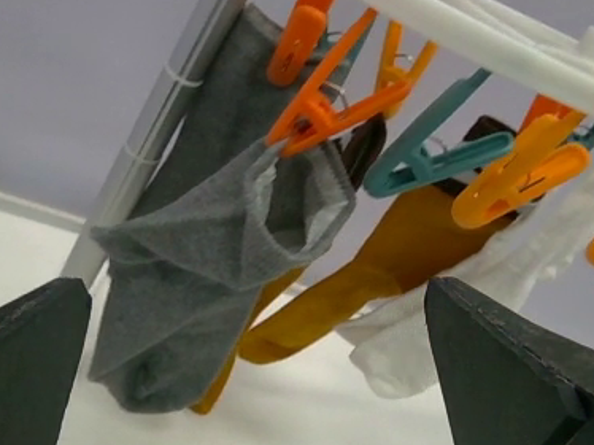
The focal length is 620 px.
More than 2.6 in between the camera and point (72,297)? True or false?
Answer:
True.
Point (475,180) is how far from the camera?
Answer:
Approximately 10.6 in.
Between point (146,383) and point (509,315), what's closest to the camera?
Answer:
Point (509,315).
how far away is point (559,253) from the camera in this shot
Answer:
Approximately 12.9 in.
